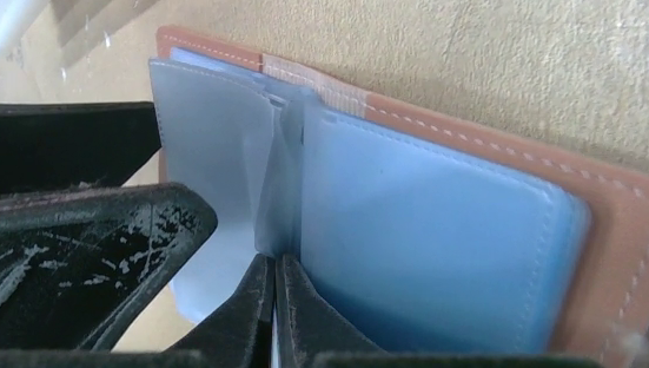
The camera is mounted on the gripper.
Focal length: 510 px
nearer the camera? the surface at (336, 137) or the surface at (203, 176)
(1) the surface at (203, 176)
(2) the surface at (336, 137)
2

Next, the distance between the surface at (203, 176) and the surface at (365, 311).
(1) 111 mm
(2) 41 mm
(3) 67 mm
3

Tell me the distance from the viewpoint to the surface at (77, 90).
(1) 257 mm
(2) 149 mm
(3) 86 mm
1

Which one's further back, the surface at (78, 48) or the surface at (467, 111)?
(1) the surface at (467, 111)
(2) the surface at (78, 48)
2

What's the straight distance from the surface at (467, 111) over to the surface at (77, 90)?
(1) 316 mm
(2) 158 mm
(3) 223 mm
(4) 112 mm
3

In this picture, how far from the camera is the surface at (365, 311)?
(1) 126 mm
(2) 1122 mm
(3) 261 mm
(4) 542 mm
1

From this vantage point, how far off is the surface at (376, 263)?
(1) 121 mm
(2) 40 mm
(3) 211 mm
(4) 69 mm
1

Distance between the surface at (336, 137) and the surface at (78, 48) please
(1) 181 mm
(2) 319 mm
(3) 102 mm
1

